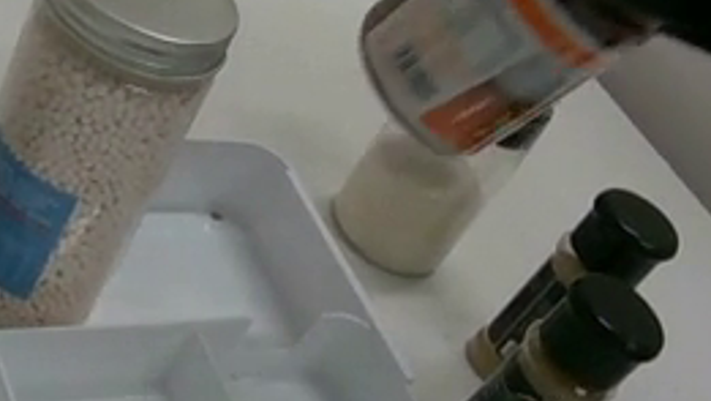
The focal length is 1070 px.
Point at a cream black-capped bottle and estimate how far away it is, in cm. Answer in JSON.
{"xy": [625, 238], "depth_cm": 44.2}
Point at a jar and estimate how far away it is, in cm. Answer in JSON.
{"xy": [121, 47], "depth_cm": 29.3}
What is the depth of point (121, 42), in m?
0.292
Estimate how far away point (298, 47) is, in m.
0.653
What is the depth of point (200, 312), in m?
0.448
